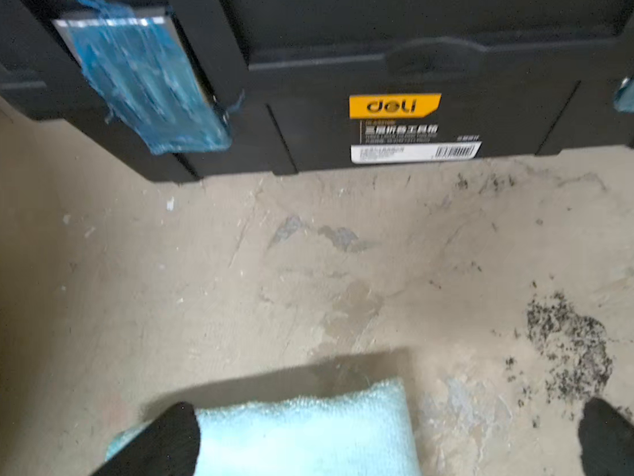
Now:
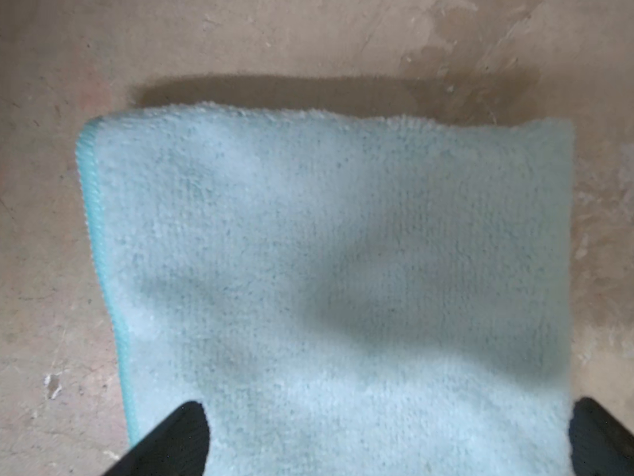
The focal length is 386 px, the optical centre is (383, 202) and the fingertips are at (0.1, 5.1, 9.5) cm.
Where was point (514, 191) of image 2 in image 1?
[369, 434]
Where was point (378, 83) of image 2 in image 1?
[294, 371]
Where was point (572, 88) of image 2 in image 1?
[411, 351]
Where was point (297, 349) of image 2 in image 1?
out of view
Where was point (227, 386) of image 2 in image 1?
out of view
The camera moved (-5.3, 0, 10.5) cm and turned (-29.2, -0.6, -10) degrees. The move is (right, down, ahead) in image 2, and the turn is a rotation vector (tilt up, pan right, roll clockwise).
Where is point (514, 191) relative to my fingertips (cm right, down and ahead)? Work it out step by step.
Same point in image 1: (369, 434)
Lens distortion: small
Corrected for the turn = (369, 434) rotated by (29.2, 0.6, 10) degrees = (356, 210)
Shift in x = 356 - 514 = -158 px
Pixels from centre = 356 - 383 = -27 px
Depth = (focal length · move right - pixels from centre · move ahead) / shift = (386 · (-5.3) - (-27) · 10.5) / (-158) = (-2045.8 - (-283.5)) / (-158) = -1762.3 / (-158) = 11.2 cm
Right of the camera = (x - centre x) · depth / focal length = (514 - 383) · 11.2 / 386 = 3.8 cm
Down from the camera = (y - centre y) · depth / focal length = (191 - 202) · 11.2 / 386 = -0.3 cm
From the fingertips = (right, down, depth) - fingertips = (3.8, -0.3, 11.2) - (0.1, 5.1, 9.5) = (3.7, -5.4, 1.7) cm
Between the fingers? no
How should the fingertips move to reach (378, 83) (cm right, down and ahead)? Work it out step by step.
Same point in image 1: (294, 371)
Lens distortion: small
Corrected for the turn = (294, 371) rotated by (29.2, 0.6, 10) degrees = (295, 149)
Shift in x = 295 - 378 = -83 px
Pixels from centre = 295 - 383 = -88 px
Depth = (focal length · move right - pixels from centre · move ahead) / shift = (386 · (-5.3) - (-88) · 10.5) / (-83) = (-2045.8 - (-924)) / (-83) = -1121.8 / (-83) = 13.5 cm
Right of the camera ≈ -0.2 cm
Down from the camera ≈ -3.9 cm
From the fingertips = (right, down, depth) - fingertips = (-0.2, -3.9, 13.5) - (0.1, 5.1, 9.5) = (-0.3, -9.0, 4.0) cm
Between the fingers? no
